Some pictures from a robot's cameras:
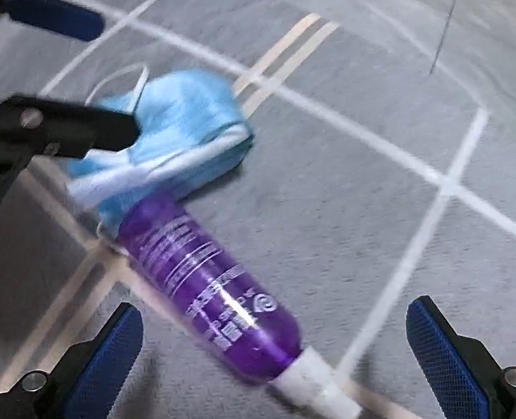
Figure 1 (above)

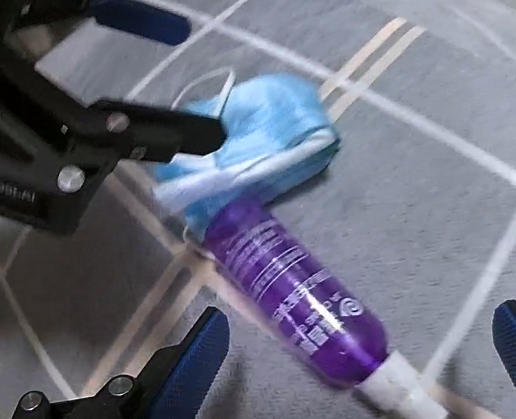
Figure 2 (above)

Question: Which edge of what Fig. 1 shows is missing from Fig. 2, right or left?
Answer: right

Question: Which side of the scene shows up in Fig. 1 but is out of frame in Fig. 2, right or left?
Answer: right

